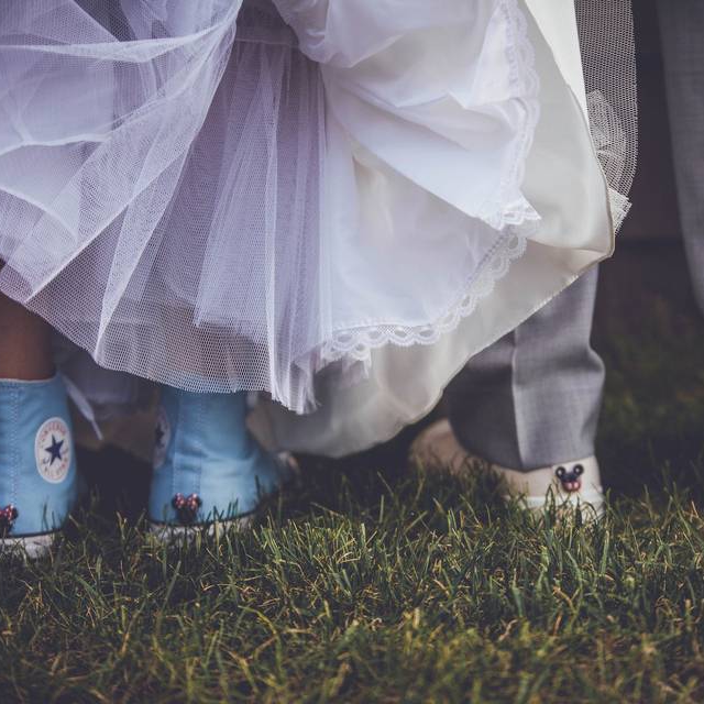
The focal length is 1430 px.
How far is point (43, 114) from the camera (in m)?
1.073
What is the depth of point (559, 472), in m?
1.267
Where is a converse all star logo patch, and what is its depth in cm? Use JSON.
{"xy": [53, 450], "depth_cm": 122.3}
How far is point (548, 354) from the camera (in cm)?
126.7
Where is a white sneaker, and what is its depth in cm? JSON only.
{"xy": [515, 482], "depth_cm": 129.1}
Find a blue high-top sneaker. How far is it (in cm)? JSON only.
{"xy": [14, 466], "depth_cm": 119.9}
